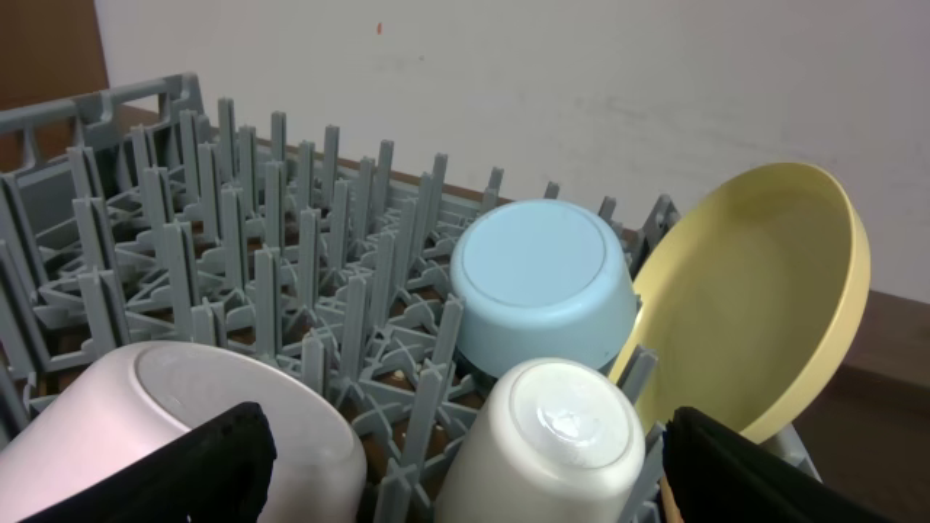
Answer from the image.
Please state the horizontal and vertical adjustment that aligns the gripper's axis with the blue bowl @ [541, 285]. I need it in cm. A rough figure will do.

It's 4cm right and 5cm down in the gripper's frame.

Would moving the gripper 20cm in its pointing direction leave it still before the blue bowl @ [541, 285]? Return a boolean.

false

